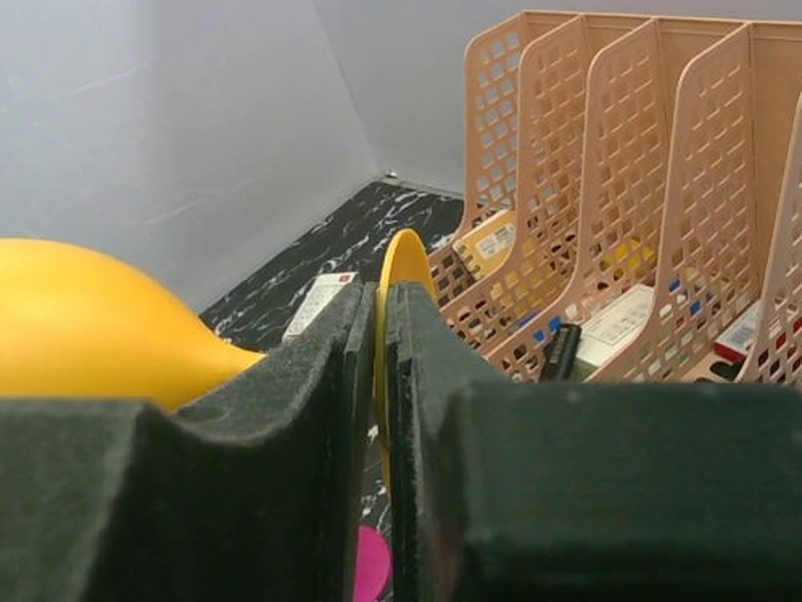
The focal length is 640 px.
1. The gripper tips — how far from the organizer at (x=730, y=206), in millimeters?
436mm.
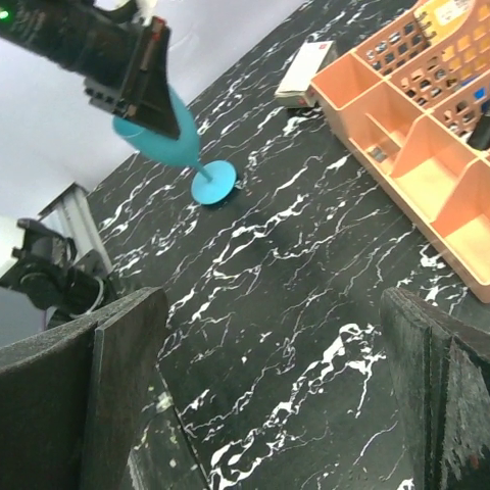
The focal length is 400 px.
2. The gripper tips — how far from the peach organizer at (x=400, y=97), in millimeters?
352mm.
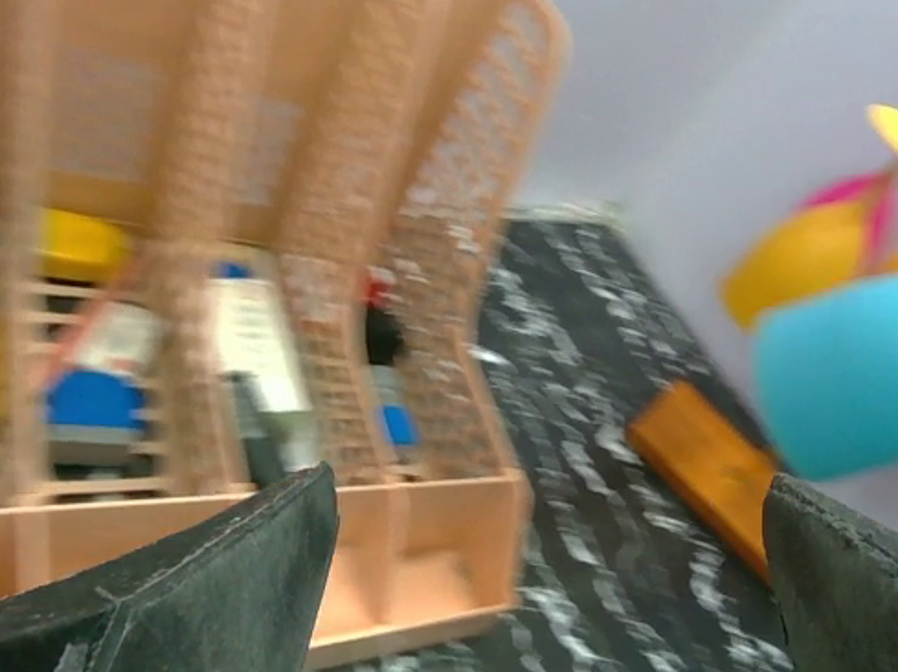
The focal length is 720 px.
3. The gripper tips — how far from the peach organizer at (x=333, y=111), in millimeters?
388mm.
